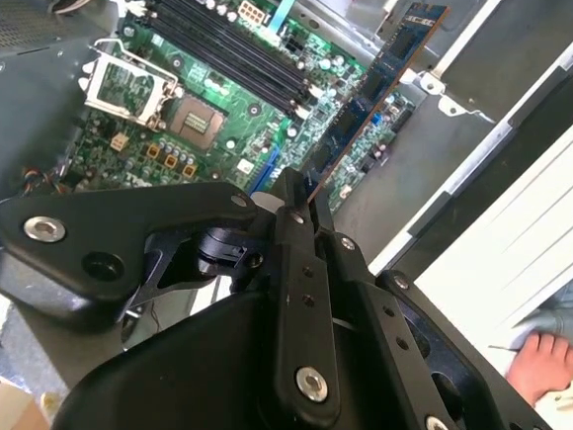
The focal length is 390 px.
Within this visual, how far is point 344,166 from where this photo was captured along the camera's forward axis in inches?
14.48

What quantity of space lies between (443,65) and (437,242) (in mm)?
95

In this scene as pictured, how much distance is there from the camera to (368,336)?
0.08m

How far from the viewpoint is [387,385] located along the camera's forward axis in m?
0.07

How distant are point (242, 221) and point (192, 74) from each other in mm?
260

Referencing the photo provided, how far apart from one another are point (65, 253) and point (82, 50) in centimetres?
28.1

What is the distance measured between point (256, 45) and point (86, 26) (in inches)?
5.34

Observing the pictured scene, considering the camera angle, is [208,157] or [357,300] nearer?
[357,300]

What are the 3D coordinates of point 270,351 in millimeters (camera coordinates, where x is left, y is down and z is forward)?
(3, 24, 69)

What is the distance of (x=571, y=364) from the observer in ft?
2.38

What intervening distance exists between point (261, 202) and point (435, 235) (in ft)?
0.43

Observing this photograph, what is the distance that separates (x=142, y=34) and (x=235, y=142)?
0.12 meters

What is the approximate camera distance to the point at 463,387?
91 mm

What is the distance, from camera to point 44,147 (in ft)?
1.05

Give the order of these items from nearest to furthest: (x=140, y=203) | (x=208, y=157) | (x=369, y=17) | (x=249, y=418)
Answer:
(x=249, y=418) < (x=140, y=203) < (x=369, y=17) < (x=208, y=157)

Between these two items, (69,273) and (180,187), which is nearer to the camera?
(69,273)

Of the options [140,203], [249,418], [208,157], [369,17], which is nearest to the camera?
[249,418]

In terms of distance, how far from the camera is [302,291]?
3.34 inches

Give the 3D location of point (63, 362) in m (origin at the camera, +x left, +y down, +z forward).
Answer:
(0.035, 0.023, 0.062)

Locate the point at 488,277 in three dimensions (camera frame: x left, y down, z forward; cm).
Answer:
(-23.8, 7.3, 46.0)

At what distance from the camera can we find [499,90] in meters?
0.23

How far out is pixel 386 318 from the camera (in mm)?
87

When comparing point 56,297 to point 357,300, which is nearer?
point 56,297
